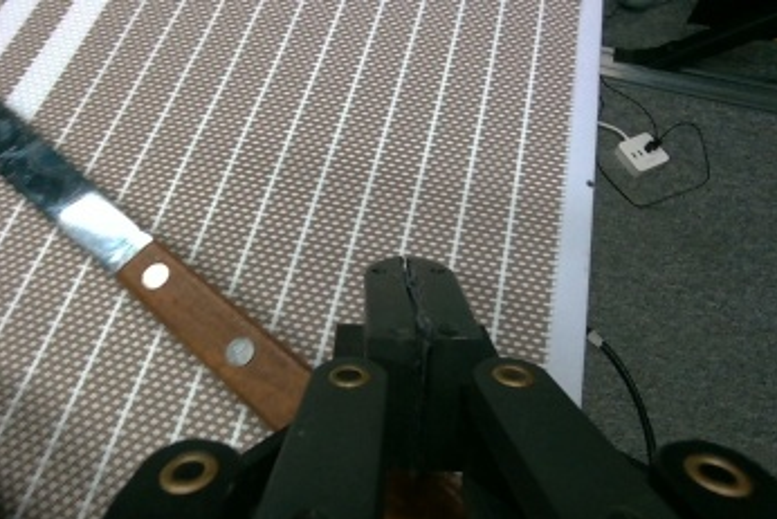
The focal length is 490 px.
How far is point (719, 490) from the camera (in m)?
0.051
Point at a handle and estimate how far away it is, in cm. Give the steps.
Location: (245, 356)
Edge pixels: (195, 355), (239, 310)
Size in pixels = √((239 - 195)² + (355 - 310)²) = 63 px
Actual size ≈ 1.4 cm
Depth = focal length · actual size / size in pixels = 490 · 1.4 / 63 = 10.9 cm
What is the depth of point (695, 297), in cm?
80.2
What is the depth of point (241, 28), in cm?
15.6
